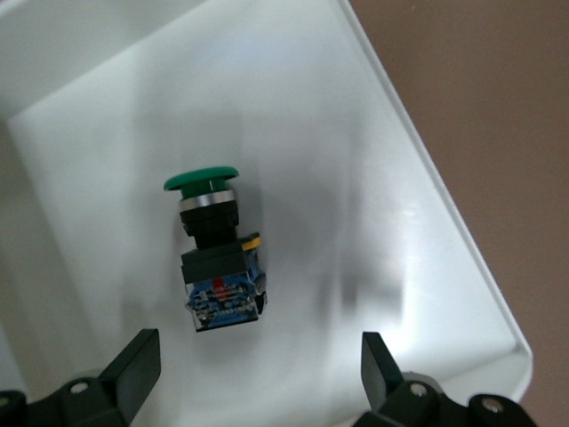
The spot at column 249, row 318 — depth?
170 millimeters
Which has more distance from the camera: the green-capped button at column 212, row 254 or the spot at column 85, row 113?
the spot at column 85, row 113
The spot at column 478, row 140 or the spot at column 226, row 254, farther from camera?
the spot at column 478, row 140
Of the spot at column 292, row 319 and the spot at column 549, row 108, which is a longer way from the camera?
the spot at column 549, row 108
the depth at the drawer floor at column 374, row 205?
192 millimeters
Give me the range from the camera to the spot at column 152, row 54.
208 millimeters
